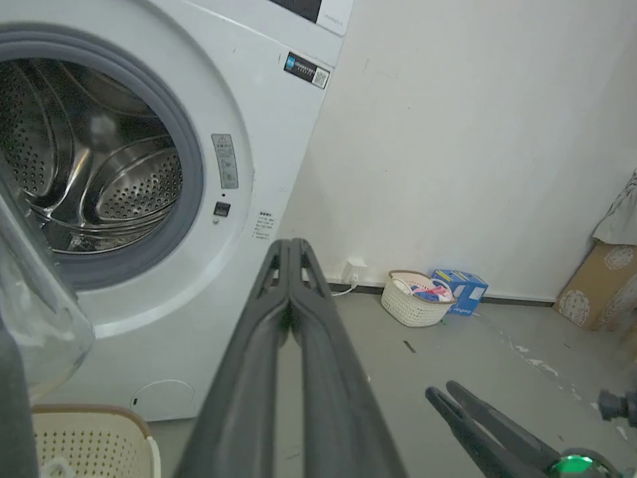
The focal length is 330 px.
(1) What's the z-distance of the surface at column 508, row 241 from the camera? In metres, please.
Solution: 1.711 m
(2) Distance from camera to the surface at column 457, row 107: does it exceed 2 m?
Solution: no
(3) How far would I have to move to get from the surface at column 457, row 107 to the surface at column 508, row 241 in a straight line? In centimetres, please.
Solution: 84.4 cm
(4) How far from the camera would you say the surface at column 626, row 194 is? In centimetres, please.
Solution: 187.3 cm
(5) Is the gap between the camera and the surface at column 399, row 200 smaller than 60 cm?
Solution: no
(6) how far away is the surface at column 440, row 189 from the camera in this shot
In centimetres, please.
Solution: 137.4 cm
